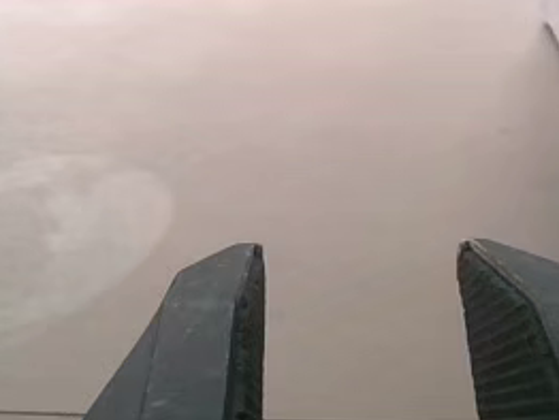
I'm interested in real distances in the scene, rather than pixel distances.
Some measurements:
> Tell me how far it is between point (521, 259) and point (190, 410).
46 mm
> What's the distance to point (487, 410) from the camera position?
83 mm
> What's the range from the camera to point (496, 344)?
84 mm
> the depth at point (190, 410)?
66 mm
> Between point (496, 344) and point (487, 410), how far is it?
7 mm
> Estimate the distance between the camera and point (521, 259).
95 mm
> At what distance from the camera does point (553, 299) appear?
79 mm
